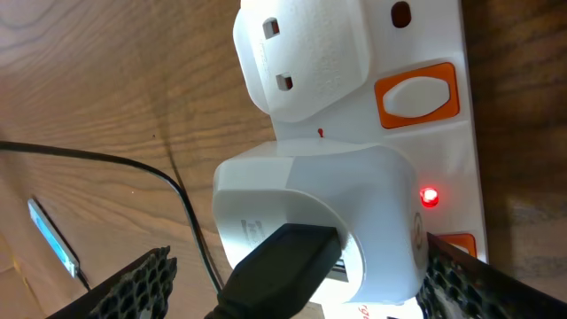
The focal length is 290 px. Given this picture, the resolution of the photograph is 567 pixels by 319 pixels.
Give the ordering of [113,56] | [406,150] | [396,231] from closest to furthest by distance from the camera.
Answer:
[396,231]
[406,150]
[113,56]

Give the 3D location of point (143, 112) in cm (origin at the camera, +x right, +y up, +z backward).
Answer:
(-10.2, 3.3, -21.2)

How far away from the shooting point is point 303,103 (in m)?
0.10

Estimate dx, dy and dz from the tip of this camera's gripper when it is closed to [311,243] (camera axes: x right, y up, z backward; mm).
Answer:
(7, 15, 28)

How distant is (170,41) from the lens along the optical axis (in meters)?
0.17

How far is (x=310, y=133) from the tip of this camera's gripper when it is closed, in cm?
4.7

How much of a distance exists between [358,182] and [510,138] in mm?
62

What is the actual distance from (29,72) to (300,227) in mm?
383

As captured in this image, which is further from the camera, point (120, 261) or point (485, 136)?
point (120, 261)

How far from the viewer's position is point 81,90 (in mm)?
257

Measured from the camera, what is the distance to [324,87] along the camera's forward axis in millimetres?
94

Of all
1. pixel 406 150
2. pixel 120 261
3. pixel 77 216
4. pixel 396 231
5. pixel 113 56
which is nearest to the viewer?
pixel 396 231

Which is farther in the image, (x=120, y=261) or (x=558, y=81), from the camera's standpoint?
(x=120, y=261)

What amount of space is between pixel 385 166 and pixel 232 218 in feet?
0.17

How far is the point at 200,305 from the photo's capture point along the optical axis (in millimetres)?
265

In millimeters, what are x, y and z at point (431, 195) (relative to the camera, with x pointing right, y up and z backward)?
(48, -12, -90)

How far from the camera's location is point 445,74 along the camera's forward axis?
0.264 ft

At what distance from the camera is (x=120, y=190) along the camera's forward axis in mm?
281

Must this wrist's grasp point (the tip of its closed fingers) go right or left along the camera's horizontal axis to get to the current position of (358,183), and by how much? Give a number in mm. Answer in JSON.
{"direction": "right", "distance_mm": 19}

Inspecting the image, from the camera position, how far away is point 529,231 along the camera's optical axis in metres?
0.10

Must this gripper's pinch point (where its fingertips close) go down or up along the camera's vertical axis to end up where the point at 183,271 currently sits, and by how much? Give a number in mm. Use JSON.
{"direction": "down", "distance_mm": 69}

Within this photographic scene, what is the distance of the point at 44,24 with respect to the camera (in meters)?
0.25

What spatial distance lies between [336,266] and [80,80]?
0.28 m

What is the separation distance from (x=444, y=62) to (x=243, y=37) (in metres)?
0.07

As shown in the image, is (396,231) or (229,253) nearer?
(396,231)

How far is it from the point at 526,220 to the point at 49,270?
842 millimetres

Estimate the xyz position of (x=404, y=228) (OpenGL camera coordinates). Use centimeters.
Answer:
(2.9, -1.7, -6.8)
